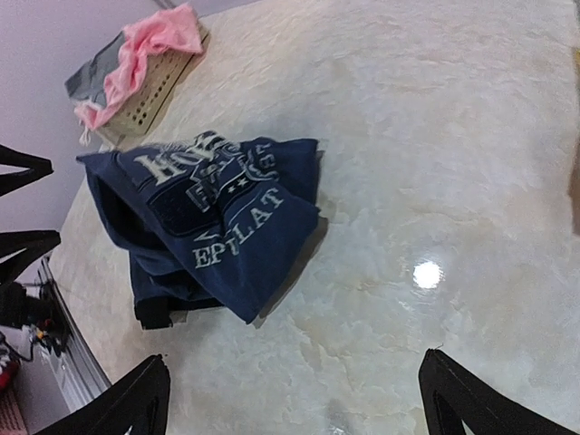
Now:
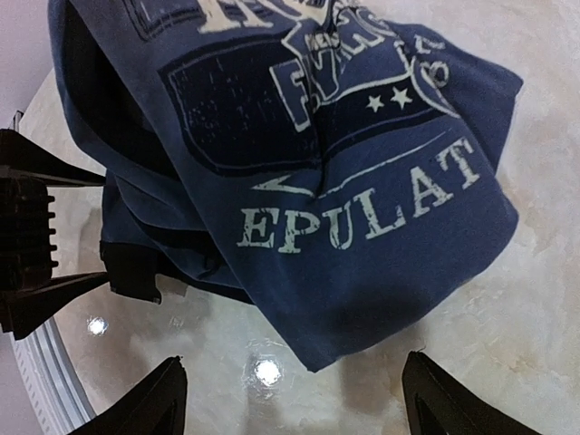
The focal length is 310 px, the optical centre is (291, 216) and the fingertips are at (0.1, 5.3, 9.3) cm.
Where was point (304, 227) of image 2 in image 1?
[219, 249]
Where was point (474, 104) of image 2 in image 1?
[290, 166]
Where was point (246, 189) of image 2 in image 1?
[191, 241]
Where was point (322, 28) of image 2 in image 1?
[211, 162]
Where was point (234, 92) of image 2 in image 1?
[174, 204]
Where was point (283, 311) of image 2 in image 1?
[222, 291]
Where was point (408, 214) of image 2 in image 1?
[254, 228]
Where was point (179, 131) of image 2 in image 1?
[159, 225]
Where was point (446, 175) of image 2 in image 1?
[266, 206]
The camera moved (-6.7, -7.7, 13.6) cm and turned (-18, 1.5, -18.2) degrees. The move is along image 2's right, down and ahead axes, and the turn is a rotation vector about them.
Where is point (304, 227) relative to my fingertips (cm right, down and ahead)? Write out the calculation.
Same point in image 1: (219, 249)
Lens distortion: small
With the camera's turn undone = (219, 249) rotated by (18, -1.5, 18.2) degrees = (217, 125)
Disparity in y = 125 - 227 = -102 px
Pixels from centre = 125 - 216 = -91 px
Depth = (focal length · move down - pixels from centre · move ahead) / disparity = (310 · (-7.7) - (-91) · 13.6) / (-102) = (-2387 - (-1237.6)) / (-102) = -1149.4 / (-102) = 11.3 cm
Right of the camera = (x - centre x) · depth / focal length = (304 - 291) · 11.3 / 310 = 0.5 cm
Down from the camera = (y - centre y) · depth / focal length = (227 - 216) · 11.3 / 310 = 0.4 cm
Offset = (right, down, depth) - fingertips = (0.5, 0.4, 11.3) - (0.1, 5.3, 9.3) = (0.4, -4.9, 2.0) cm
Between the fingers? no
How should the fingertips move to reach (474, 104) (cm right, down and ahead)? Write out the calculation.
Same point in image 1: (290, 166)
Lens distortion: too large to triangulate
Depth ≈ 12.1 cm
Right of the camera ≈ 8.5 cm
Down from the camera ≈ -5.2 cm
Offset = (right, down, depth) - fingertips = (8.5, -5.2, 12.1) - (0.1, 5.3, 9.3) = (8.4, -10.5, 2.8) cm
Between the fingers? no
